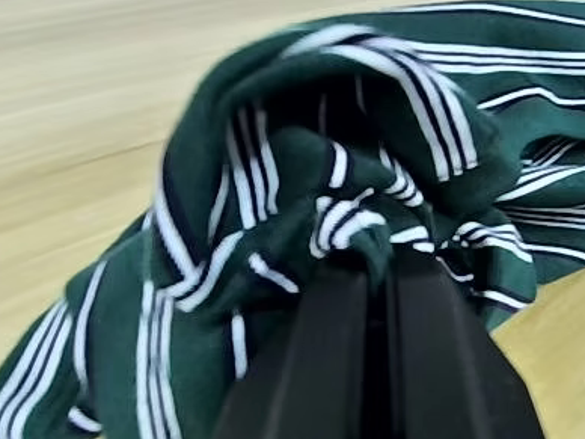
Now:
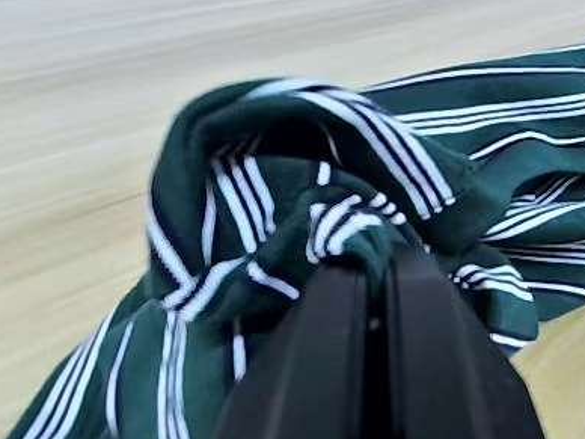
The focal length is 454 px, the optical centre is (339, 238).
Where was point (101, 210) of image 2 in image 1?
[76, 167]
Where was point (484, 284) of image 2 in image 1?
[486, 241]
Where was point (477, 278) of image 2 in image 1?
[478, 235]
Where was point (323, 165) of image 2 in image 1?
moved
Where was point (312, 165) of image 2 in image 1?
moved
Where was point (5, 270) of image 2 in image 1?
out of view
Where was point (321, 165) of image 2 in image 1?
moved
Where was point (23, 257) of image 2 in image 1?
out of view
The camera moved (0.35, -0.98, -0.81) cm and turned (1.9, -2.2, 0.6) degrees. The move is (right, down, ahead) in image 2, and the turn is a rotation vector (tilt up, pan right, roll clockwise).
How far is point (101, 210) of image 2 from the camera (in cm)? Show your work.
In image 1: (76, 167)
Lens distortion: small
With the camera's turn undone = (76, 167) rotated by (-1.9, 2.2, -0.6) degrees = (99, 186)
Disparity in y = 186 - 210 = -24 px
Pixels from centre = 186 - 238 = -52 px
Depth = (focal length * move down - pixels from centre * move ahead) / disparity = (454 * (-0.98) - (-52) * (-0.81)) / (-24) = (-444.92 - 42.12) / (-24) = -487.04 / (-24) = 20.3 cm
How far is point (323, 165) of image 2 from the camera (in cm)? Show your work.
In image 1: it moved, so can't triangulate
Depth by eye: about 9.8 cm
